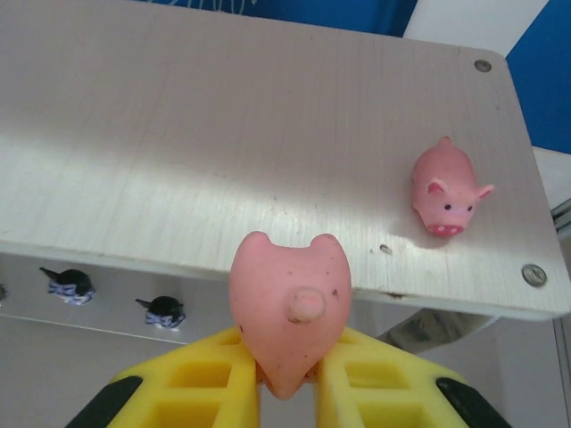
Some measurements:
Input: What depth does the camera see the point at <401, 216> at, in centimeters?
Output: 18.9 cm
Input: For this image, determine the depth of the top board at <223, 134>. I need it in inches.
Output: 8.1 in
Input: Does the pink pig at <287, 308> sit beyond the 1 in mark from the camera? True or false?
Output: True
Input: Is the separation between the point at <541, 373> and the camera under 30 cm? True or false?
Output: False
